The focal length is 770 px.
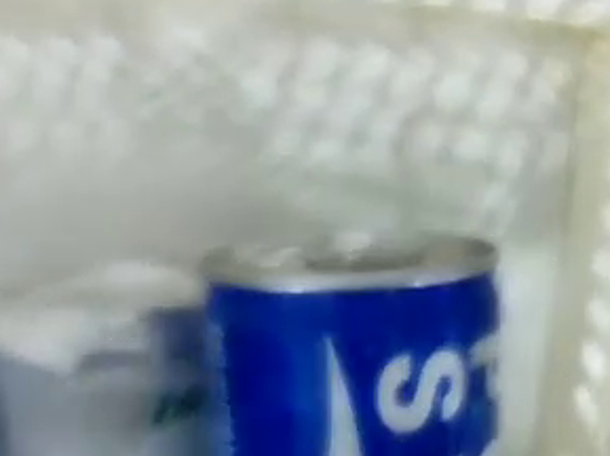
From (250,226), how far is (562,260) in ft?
0.259

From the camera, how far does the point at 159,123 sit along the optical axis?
0.173 meters

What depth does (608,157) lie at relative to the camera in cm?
17.0

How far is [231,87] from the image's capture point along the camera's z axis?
17.2 cm

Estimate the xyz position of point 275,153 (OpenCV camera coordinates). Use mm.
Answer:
(-7, -17, 177)

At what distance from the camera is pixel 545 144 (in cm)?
18.0

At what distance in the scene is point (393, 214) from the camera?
18.4cm

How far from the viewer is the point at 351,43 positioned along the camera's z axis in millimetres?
170

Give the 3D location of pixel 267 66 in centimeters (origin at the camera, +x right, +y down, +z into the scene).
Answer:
(-0.9, -3.6, 17.0)

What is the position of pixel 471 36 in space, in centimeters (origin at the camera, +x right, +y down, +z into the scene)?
(3.8, -4.4, 17.0)

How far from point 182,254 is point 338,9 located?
0.224 feet

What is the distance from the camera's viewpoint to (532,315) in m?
0.194

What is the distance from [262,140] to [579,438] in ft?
0.353

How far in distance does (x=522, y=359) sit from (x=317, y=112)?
0.283 ft

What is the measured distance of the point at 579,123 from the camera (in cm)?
17.8

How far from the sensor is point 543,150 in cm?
18.0
